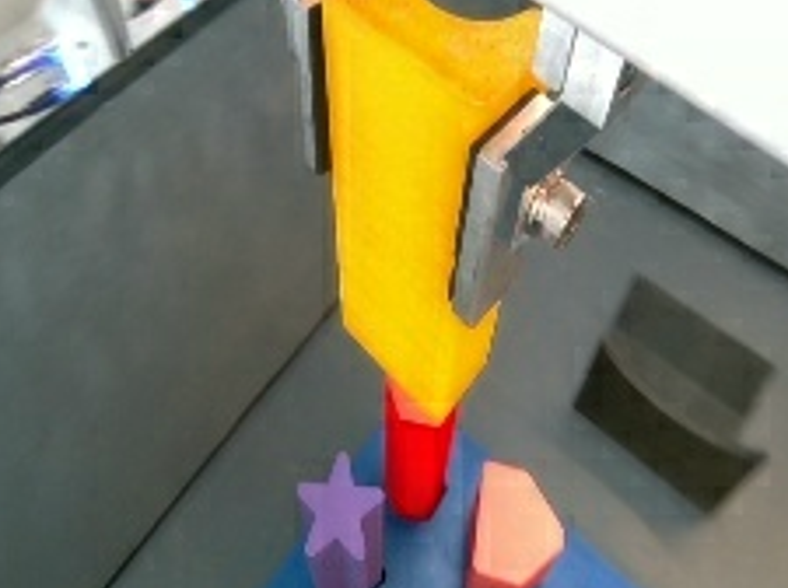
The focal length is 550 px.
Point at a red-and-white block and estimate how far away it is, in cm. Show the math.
Position in the image: (516, 537)
Edge pixels: (471, 533), (561, 546)
Size in the image = √((561 - 471)² + (546 - 533)²) = 91 px
Physical size ≈ 5.1 cm
Distance from the camera = focal length · physical size / size in the image = 550 · 5.1 / 91 = 30.8 cm
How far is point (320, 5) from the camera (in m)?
0.133
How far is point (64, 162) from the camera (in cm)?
38.0
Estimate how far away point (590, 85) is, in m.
0.096
